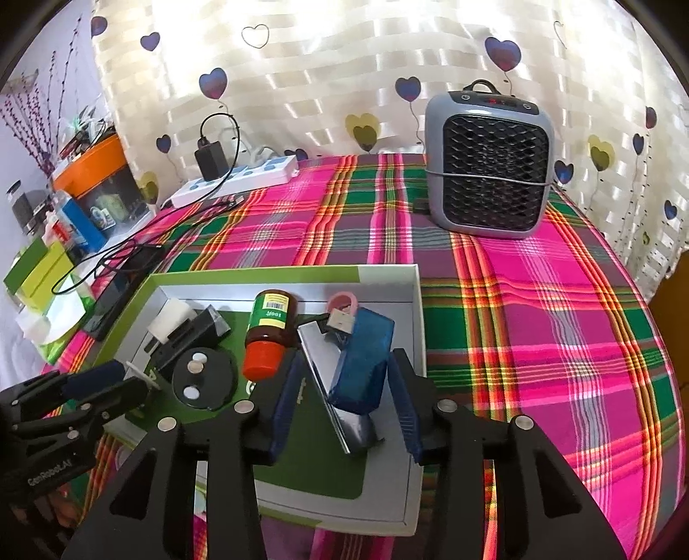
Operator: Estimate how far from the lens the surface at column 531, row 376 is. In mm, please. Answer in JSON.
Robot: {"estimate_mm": 126}
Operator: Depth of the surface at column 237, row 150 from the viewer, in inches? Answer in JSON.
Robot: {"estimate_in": 17.1}
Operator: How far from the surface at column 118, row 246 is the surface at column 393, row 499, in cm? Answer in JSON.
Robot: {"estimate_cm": 56.8}
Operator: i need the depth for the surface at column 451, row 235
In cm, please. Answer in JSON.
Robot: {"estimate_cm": 22.4}
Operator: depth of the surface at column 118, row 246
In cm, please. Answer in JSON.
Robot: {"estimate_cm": 37.4}
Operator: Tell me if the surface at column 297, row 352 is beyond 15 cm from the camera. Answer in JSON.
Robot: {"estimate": false}
